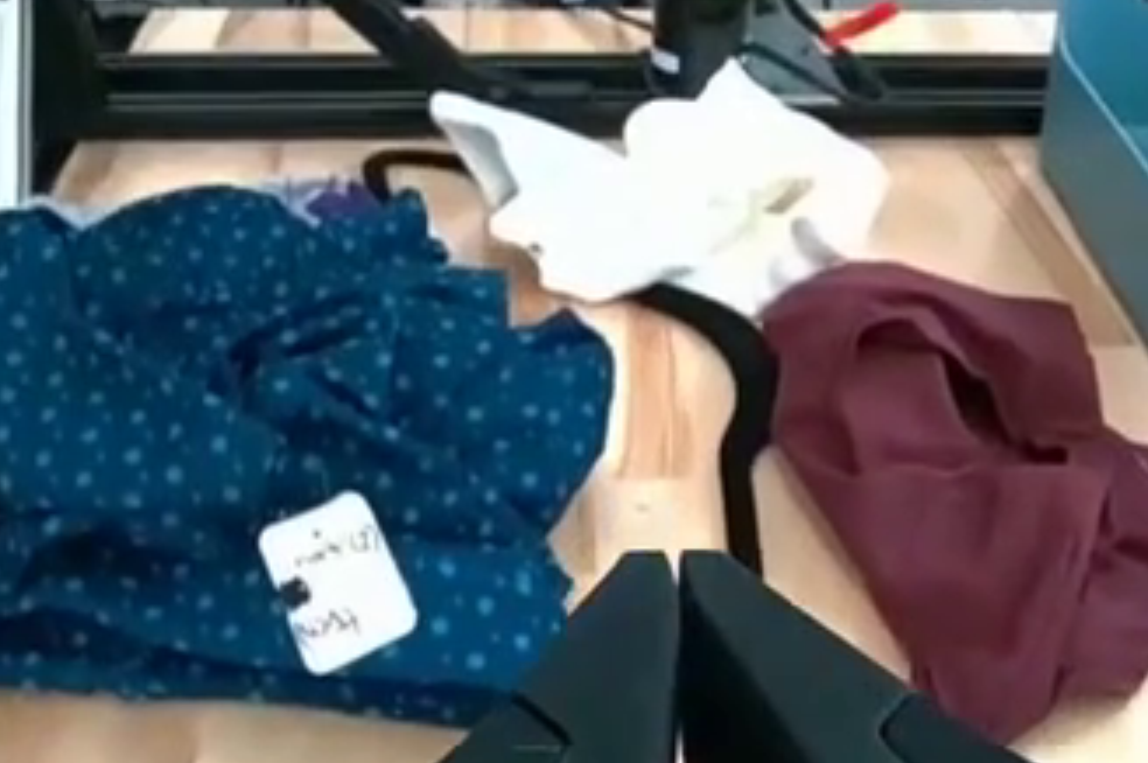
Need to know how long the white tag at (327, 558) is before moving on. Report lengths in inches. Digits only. 2
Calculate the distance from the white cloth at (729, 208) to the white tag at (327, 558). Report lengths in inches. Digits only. 11
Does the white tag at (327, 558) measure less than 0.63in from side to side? No.
